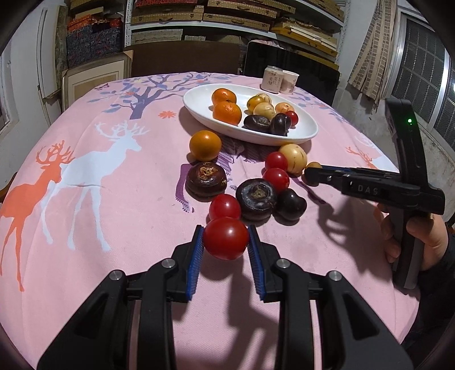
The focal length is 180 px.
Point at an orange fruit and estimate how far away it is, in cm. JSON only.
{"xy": [228, 112], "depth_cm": 24.2}
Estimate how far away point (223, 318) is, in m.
0.101
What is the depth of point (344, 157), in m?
0.289
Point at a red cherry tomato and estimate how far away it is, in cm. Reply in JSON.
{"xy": [225, 236], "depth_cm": 10.4}
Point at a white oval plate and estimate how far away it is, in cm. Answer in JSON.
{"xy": [198, 98], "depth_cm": 31.7}
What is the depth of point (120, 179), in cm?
17.3
